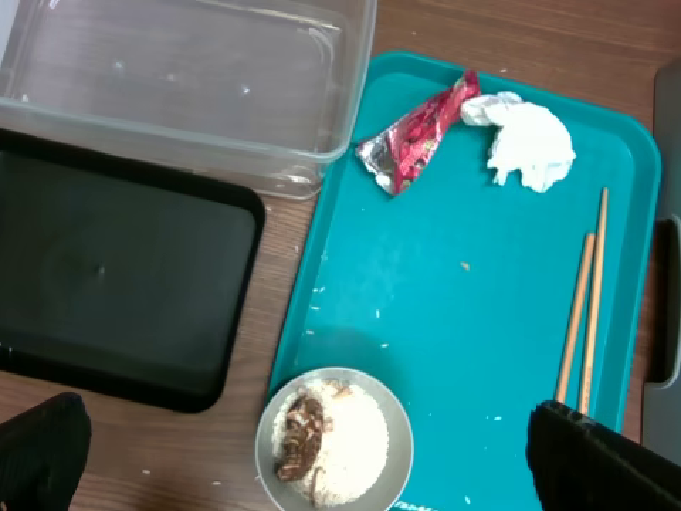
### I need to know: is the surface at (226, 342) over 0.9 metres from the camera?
no

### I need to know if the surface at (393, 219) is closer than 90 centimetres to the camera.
yes

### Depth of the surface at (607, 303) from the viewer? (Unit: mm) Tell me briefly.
The z-distance from the camera to the surface at (607, 303) is 441 millimetres.

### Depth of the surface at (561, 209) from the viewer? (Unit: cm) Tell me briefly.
The range from the camera to the surface at (561, 209) is 44.7 centimetres.

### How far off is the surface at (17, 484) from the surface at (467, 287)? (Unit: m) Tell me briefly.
The straight-line distance between the surface at (467, 287) and the surface at (17, 484) is 0.390 metres.

